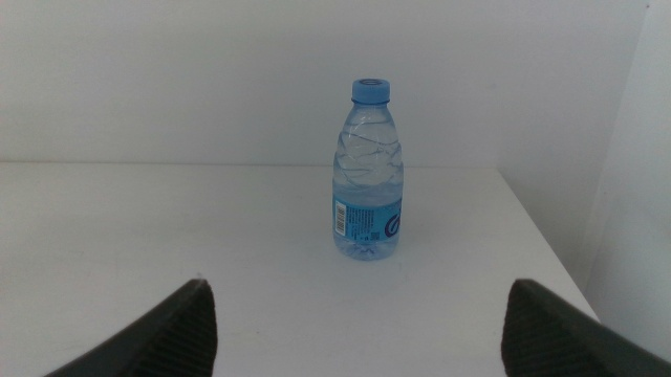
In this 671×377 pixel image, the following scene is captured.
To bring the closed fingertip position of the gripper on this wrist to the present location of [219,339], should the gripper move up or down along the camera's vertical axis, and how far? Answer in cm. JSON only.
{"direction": "down", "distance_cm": 8.1}

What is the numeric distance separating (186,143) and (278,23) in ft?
0.67

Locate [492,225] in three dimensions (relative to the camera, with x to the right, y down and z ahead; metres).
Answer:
(0.171, 0.041, 0.518)

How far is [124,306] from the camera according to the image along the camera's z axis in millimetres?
380

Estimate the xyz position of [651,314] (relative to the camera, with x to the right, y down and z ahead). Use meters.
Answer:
(0.356, 0.143, 0.535)

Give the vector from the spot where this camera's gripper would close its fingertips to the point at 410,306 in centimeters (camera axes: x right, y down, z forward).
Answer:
(5.6, 6.7, 27.6)

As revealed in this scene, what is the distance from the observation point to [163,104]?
2.030 feet

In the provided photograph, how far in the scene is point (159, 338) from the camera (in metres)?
0.09

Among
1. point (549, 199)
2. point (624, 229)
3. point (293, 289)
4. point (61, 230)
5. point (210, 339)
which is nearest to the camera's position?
point (210, 339)

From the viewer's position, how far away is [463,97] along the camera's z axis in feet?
2.00

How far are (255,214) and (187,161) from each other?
189mm

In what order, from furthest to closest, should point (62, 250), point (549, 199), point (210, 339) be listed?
point (549, 199) → point (62, 250) → point (210, 339)

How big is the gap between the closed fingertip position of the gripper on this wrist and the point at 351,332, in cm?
25.9

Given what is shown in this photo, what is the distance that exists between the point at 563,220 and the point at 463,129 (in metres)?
0.21

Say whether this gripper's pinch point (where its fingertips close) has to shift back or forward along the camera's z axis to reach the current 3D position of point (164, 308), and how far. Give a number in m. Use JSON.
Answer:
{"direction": "back", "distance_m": 0.021}

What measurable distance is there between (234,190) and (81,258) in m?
0.19

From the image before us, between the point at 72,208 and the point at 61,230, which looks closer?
the point at 61,230

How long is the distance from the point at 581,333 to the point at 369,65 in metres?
0.54

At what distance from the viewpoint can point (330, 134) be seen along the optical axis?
0.64m

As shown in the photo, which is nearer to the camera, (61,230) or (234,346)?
(234,346)

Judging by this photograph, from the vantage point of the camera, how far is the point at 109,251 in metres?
0.44

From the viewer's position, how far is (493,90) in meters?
0.60

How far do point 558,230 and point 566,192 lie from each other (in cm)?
6.5

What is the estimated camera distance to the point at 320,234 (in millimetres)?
490

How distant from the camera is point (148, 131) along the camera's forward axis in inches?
25.02

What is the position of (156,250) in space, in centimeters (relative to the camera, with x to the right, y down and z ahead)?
(-16.9, 6.0, 45.1)

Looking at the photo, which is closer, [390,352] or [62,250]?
[390,352]
